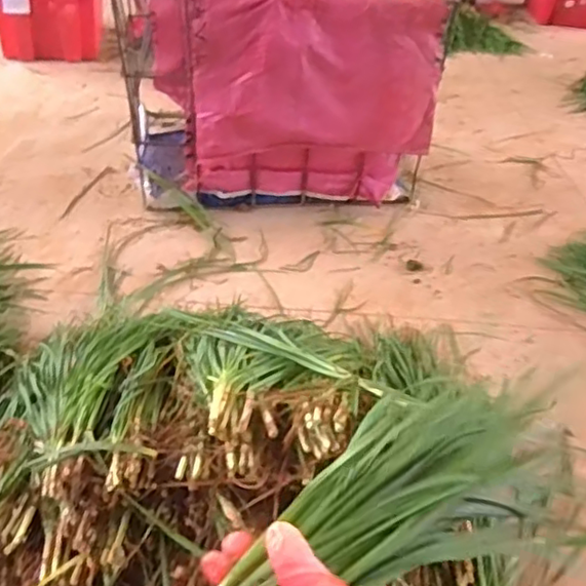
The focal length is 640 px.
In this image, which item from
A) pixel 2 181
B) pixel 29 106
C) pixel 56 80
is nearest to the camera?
pixel 2 181

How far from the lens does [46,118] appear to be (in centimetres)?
202.5

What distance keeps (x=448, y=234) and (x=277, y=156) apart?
0.487 metres

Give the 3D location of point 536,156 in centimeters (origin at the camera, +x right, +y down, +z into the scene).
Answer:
(78.7, -44.3, 210.0)

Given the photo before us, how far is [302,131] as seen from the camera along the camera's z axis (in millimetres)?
1520

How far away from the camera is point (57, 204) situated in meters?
1.638

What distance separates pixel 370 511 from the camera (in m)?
0.461

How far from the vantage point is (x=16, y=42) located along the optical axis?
236.0 centimetres

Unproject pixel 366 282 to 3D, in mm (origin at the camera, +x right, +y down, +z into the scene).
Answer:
(169, -24, 1483)

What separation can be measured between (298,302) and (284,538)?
1.006 metres

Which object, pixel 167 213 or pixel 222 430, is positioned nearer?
pixel 222 430

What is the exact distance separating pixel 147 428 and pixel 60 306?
0.636m

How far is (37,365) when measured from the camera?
3.382 feet

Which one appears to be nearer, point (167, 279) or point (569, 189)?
point (167, 279)

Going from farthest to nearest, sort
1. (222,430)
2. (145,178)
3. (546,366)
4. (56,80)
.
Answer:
(56,80) > (145,178) > (546,366) > (222,430)

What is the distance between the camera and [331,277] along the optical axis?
1.489 metres

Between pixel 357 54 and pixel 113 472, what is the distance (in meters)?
1.095

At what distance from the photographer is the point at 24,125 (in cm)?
196.9

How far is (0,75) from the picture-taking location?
2.307 metres

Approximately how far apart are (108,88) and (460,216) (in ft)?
4.402

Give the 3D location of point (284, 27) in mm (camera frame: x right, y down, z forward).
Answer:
(-18, -580, 1382)

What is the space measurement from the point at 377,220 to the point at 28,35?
1590 mm

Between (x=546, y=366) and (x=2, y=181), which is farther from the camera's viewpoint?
(x=2, y=181)
